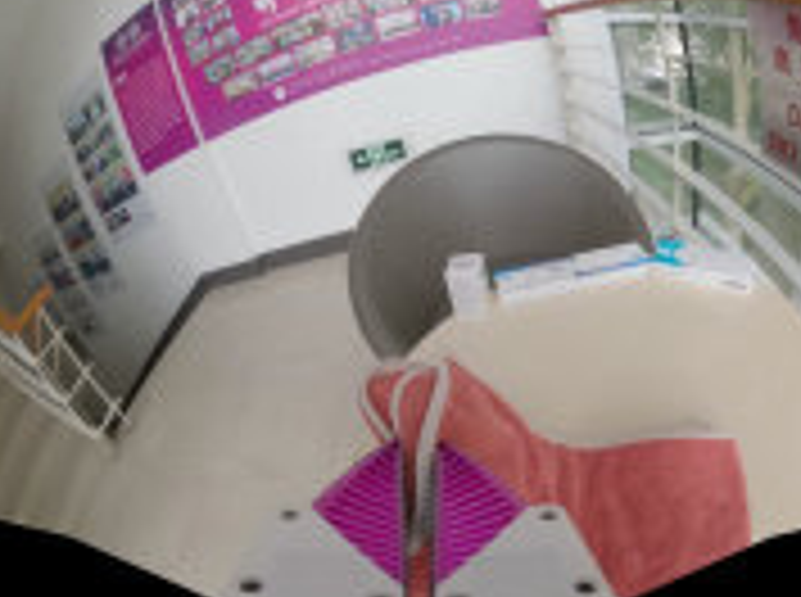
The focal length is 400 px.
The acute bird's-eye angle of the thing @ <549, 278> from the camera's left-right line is 4 degrees.
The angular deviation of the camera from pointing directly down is 58 degrees.
